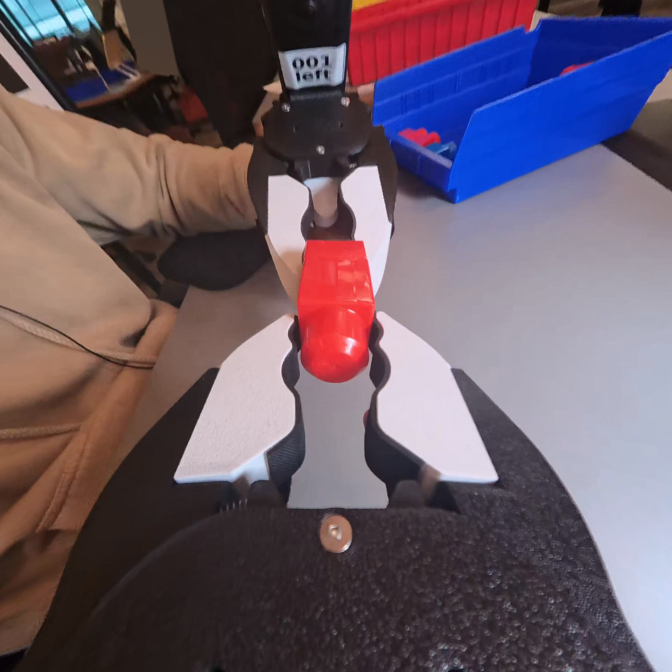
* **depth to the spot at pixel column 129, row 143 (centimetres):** 33
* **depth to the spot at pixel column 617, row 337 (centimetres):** 22
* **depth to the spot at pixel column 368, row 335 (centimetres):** 12
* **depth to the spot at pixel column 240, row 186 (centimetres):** 32
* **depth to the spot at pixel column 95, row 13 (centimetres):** 391
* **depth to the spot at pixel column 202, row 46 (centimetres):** 94
